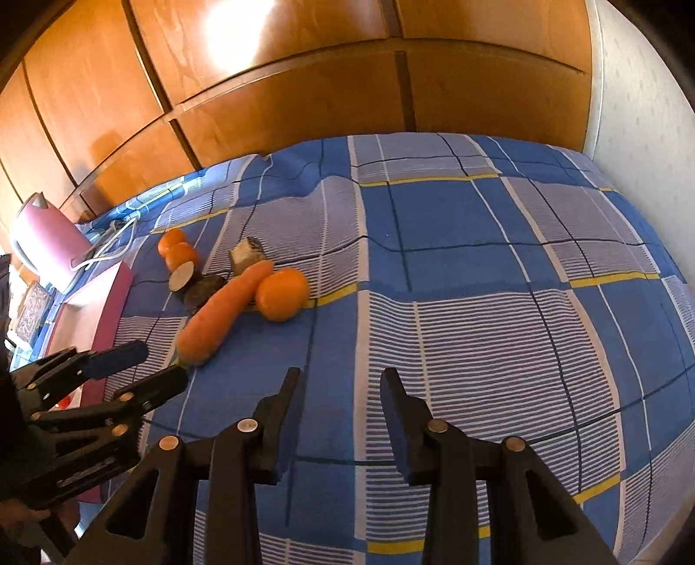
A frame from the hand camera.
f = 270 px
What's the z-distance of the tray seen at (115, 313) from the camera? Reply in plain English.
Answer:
The estimated depth of the tray seen at (115, 313) from the camera is 235 mm.
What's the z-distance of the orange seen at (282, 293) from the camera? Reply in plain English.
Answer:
The estimated depth of the orange seen at (282, 293) from the camera is 177 mm.
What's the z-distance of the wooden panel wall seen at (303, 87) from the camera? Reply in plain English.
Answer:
The estimated depth of the wooden panel wall seen at (303, 87) from the camera is 310 mm.
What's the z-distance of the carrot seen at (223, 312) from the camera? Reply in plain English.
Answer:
The estimated depth of the carrot seen at (223, 312) from the camera is 177 mm.
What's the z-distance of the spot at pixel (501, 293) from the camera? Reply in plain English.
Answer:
The estimated depth of the spot at pixel (501, 293) from the camera is 170 mm.
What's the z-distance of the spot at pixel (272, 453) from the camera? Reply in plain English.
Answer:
The estimated depth of the spot at pixel (272, 453) from the camera is 66 mm.
